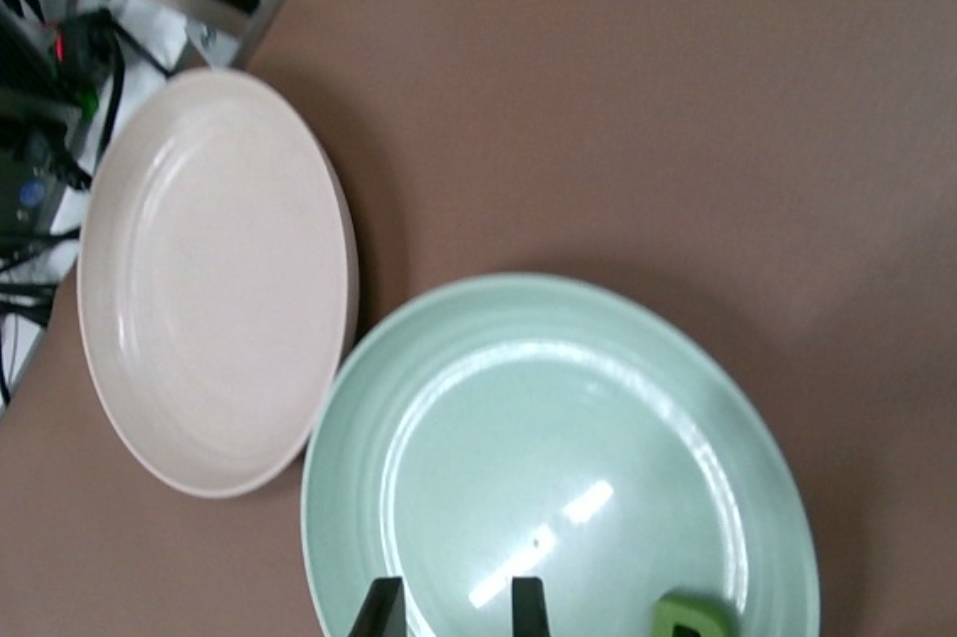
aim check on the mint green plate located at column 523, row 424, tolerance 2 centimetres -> no
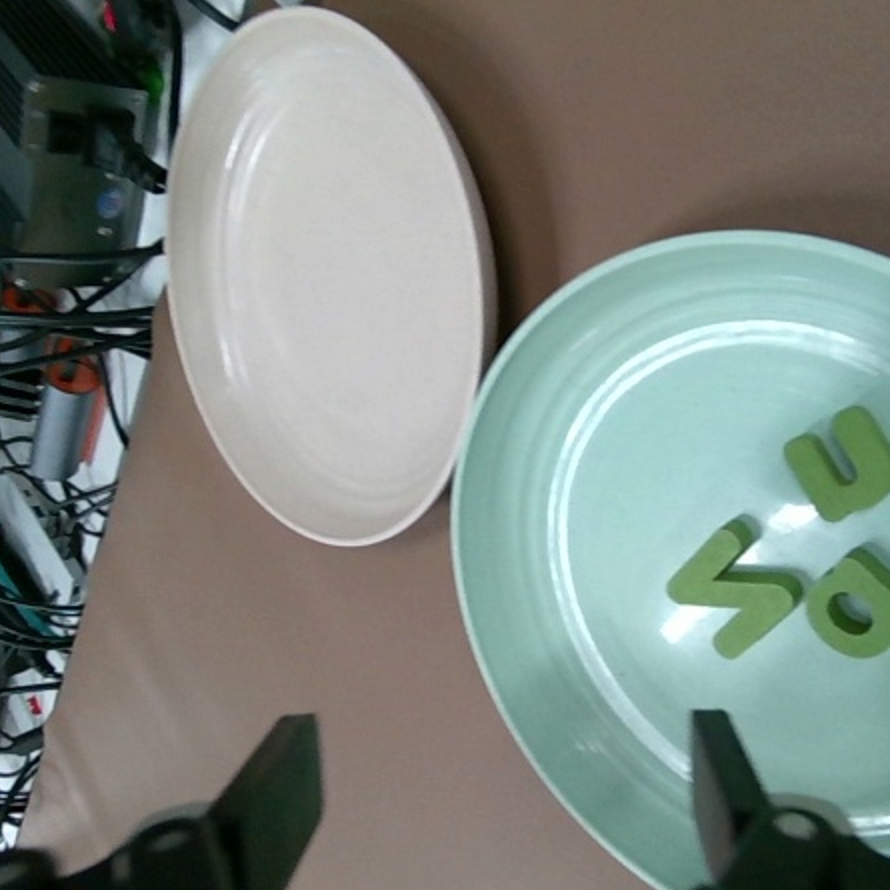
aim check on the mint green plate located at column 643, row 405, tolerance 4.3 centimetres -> no
